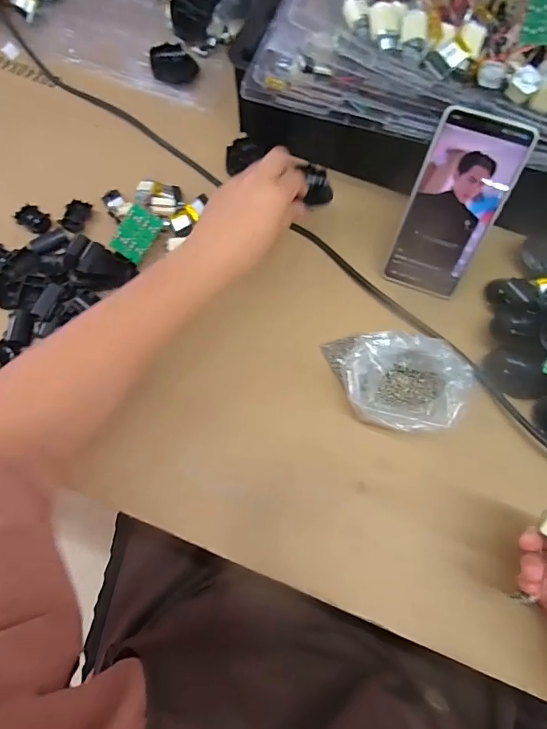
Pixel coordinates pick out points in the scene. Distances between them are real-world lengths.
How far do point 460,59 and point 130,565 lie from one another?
0.60 m

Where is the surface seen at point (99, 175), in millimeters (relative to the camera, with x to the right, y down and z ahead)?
(-198, -216, 514)

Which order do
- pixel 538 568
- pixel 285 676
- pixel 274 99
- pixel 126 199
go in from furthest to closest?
pixel 126 199 → pixel 274 99 → pixel 538 568 → pixel 285 676

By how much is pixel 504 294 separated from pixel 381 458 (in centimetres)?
21.0

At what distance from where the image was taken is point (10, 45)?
0.59 m

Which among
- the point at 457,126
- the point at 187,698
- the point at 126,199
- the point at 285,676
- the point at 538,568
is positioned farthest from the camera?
the point at 126,199

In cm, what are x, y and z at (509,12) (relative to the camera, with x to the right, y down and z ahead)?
(20.3, -30.3, 38.9)

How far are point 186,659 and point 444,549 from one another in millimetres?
247

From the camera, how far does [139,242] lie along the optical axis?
0.47 metres

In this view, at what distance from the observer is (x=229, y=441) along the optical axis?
425 mm

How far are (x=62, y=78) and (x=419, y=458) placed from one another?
0.63m

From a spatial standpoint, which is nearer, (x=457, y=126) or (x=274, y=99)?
(x=457, y=126)

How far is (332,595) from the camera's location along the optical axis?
1.240 feet

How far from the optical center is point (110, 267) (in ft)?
1.55

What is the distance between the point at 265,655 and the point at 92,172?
0.51 metres

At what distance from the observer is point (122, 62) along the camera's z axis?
1.933 feet

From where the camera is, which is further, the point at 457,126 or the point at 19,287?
the point at 19,287

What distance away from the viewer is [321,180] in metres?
0.45

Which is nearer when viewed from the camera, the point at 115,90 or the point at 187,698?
the point at 187,698

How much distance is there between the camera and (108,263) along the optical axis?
18.67 inches

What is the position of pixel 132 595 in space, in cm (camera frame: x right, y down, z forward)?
(-15.3, 25.2, 49.1)

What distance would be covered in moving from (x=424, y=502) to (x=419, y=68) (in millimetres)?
388

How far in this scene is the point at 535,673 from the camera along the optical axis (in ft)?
1.16
